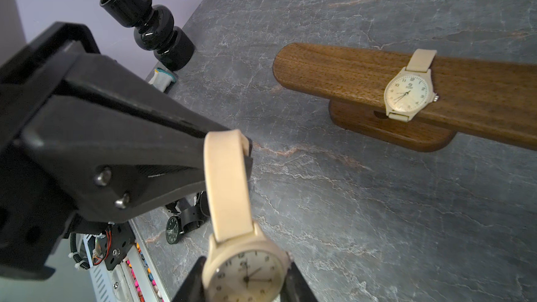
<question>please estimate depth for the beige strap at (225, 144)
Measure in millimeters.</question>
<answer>Depth: 77 mm.</answer>
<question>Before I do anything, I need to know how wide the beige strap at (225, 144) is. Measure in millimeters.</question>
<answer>Best guess: 15 mm.</answer>
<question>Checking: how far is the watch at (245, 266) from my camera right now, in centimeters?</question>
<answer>Approximately 7.3 cm.</answer>
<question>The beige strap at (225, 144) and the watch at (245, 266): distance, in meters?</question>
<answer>Around 0.041 m.</answer>
